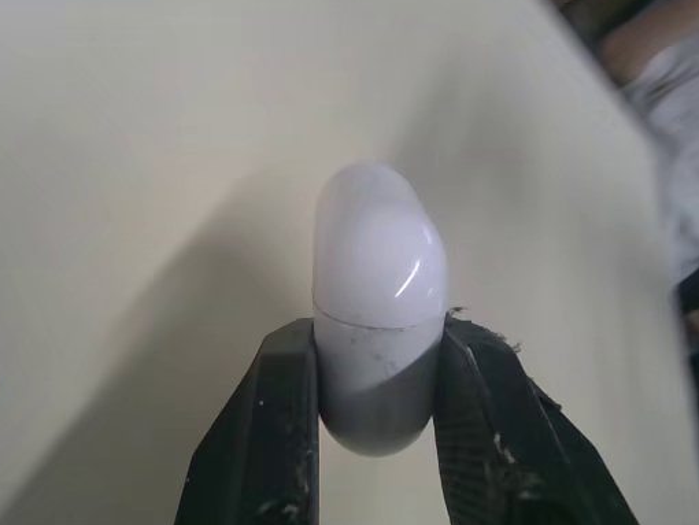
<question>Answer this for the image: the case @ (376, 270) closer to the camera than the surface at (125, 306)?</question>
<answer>yes</answer>
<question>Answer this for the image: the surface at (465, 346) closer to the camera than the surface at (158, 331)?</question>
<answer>yes</answer>
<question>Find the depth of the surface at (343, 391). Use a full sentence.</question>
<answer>The surface at (343, 391) appears at a camera distance of 8.1 cm.</answer>
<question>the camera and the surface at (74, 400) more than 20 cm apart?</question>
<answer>no</answer>
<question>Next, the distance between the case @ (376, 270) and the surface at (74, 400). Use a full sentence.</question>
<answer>The real-world distance between the case @ (376, 270) and the surface at (74, 400) is approximately 6.0 cm.</answer>
